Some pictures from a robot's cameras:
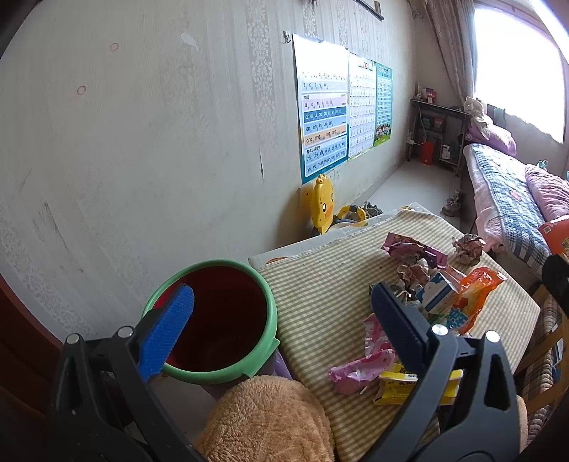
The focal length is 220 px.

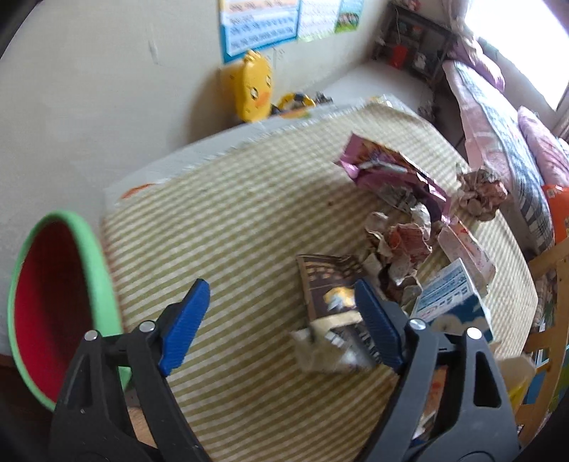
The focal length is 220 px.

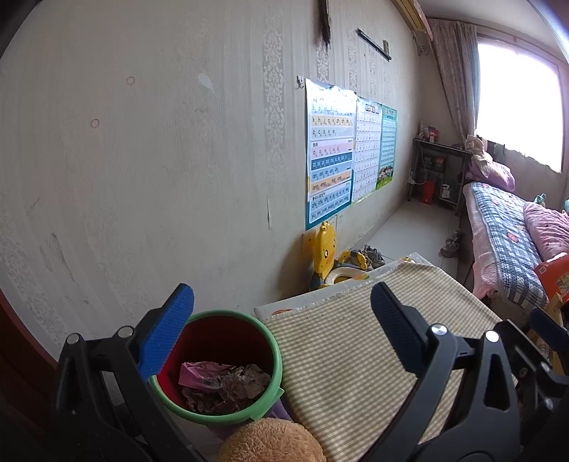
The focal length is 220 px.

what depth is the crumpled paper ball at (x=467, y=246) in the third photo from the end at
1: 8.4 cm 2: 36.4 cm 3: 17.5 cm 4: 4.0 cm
2: 36.4 cm
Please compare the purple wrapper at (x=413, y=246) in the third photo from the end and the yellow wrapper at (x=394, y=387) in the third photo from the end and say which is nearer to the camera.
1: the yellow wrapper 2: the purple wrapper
1: the yellow wrapper
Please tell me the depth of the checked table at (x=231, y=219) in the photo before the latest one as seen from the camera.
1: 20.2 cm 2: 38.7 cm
1: 20.2 cm
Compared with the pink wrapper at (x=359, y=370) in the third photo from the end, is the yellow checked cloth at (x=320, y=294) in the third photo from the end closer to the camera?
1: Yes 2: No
2: No
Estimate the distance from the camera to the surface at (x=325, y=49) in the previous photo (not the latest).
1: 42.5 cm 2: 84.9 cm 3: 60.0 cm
2: 84.9 cm
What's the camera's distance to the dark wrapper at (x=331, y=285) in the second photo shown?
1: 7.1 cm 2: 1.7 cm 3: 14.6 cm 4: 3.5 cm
3: 14.6 cm
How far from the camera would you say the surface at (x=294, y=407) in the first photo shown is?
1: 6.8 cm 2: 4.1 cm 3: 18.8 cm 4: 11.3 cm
3: 18.8 cm
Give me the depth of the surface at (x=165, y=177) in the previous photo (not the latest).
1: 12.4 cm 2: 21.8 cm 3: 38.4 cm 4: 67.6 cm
2: 21.8 cm
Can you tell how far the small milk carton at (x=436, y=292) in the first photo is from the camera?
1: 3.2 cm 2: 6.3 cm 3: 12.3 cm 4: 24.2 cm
4: 24.2 cm
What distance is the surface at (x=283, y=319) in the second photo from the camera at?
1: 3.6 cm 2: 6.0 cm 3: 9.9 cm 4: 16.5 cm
4: 16.5 cm
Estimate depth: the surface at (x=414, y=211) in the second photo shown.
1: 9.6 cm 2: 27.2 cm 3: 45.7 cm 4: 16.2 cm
4: 16.2 cm
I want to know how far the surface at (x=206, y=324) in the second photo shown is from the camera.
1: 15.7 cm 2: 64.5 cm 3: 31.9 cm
1: 15.7 cm
